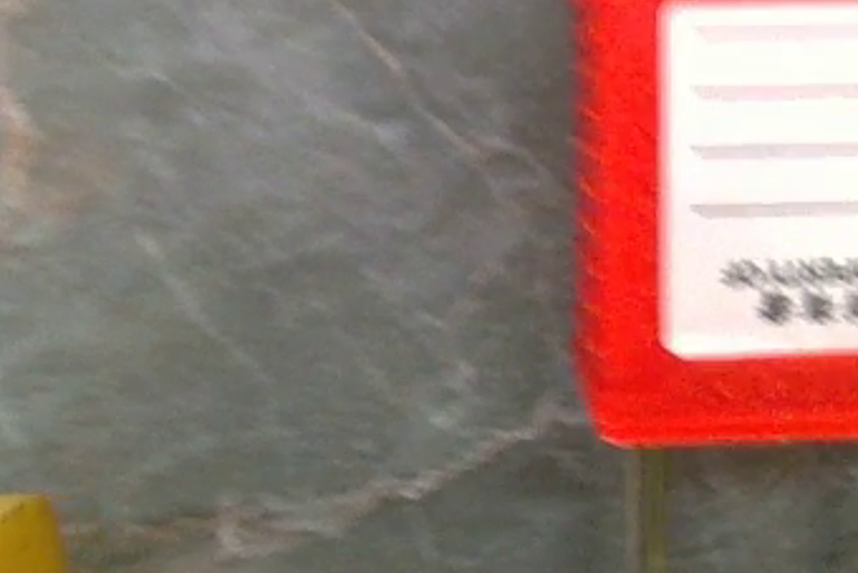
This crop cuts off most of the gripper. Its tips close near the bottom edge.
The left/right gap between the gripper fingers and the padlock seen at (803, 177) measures 1in to the right.
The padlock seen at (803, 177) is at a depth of 3in.
